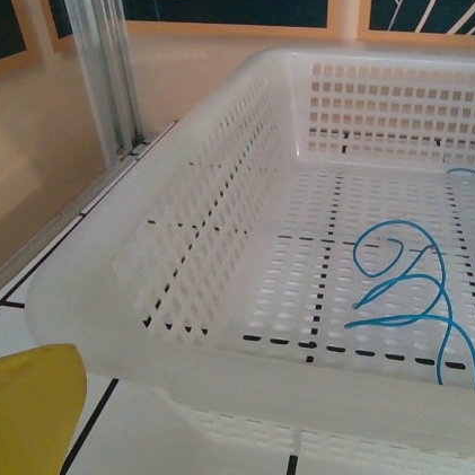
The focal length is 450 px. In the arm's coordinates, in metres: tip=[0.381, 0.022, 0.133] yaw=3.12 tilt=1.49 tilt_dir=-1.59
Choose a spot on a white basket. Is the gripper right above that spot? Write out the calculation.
White basket: pixel (207, 286)
Spot straight below the gripper: (300, 441)
Error right in the picture ≈ -0.052 m
Error up in the picture ≈ 0.136 m
Picture right, in the arm's axes = (cos(yaw), sin(yaw)) = (cos(3.12), sin(3.12)) = (-1.000, 0.022)
Picture up, in the arm's axes = (-sin(yaw), cos(yaw)) = (-0.022, -1.000)
Move = error right × picture right + error up × picture up = -0.052 × (-1.000, 0.022) + 0.136 × (-0.022, -1.000) = (0.049, -0.137) m
Target = tip + move = (0.381, 0.022) + (0.049, -0.137) = (0.430, -0.115) m
Distance to move = √(0.049² + (-0.137)²) = 0.145 m
Lined up (within 0.02 m)? 0.145 ≥ 0.02, so no
